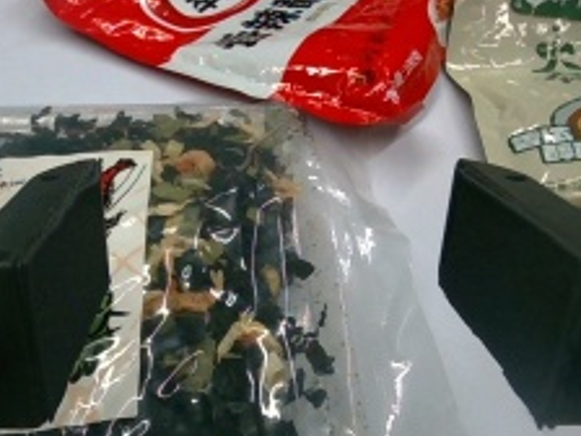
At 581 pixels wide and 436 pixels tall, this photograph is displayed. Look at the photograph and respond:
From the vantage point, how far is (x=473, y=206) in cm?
10.3

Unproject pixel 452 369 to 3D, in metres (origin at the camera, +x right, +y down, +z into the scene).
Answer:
(0.050, 0.047, 0.178)

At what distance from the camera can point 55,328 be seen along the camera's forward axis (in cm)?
7.9

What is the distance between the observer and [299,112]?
9.33 inches

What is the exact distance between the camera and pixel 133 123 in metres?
0.22

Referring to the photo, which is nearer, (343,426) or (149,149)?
(343,426)

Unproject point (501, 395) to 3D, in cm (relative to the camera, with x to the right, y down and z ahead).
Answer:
(6.3, 5.3, 17.4)

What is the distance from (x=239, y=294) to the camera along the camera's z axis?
16.3cm

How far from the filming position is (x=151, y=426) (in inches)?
5.26

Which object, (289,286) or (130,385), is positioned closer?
(130,385)

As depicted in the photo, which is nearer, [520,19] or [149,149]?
[149,149]

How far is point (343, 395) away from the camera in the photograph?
0.15m

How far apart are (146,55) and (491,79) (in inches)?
6.55

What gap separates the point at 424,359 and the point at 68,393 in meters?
0.11

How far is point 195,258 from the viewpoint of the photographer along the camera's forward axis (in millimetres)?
166

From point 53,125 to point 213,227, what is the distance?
0.09 metres

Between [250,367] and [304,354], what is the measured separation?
0.054 ft
